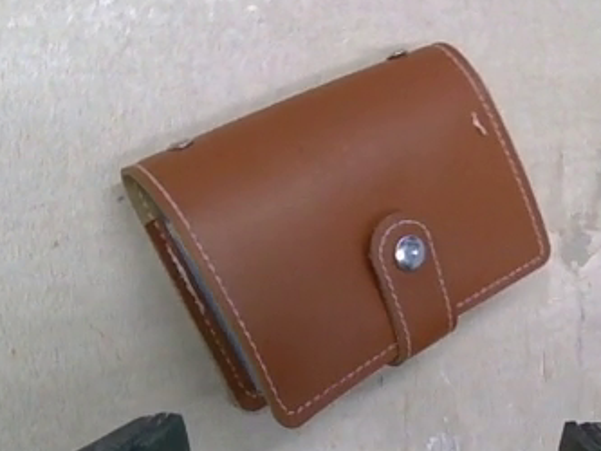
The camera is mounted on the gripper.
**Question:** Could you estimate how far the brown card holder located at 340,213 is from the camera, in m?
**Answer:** About 0.204 m from the camera.

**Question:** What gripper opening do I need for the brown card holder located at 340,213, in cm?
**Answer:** Somewhere near 10.5 cm.

